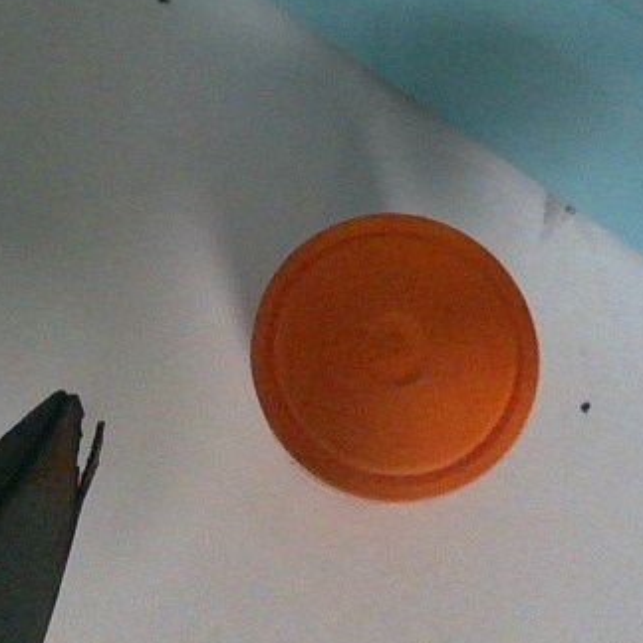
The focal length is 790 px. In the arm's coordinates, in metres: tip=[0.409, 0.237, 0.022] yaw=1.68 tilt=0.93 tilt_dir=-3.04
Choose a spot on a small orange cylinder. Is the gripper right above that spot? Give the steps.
Small orange cylinder: pixel (395, 356)
Where the gripper would land: (354, 427)
Error right in the picture ~ 0.006 m
Error up in the picture ~ 0.011 m
Picture right, in the arm's axes = (cos(yaw), sin(yaw)) = (cos(1.68), sin(1.68)) = (-0.109, 0.994)
Picture up, in the arm's axes = (-sin(yaw), cos(yaw)) = (-0.994, -0.109)
Move = error right * picture right + error up * picture up = 0.006 * (-0.109, 0.994) + 0.011 * (-0.994, -0.109) = (-0.012, 0.005) m
Target = tip + move = (0.409, 0.237) + (-0.012, 0.005) = (0.397, 0.242) m
Distance to move = sqrt((-0.012)**2 + 0.005**2) = 0.013 m
Lined up (within 0.02 m)? 0.013 < 0.02, so yes
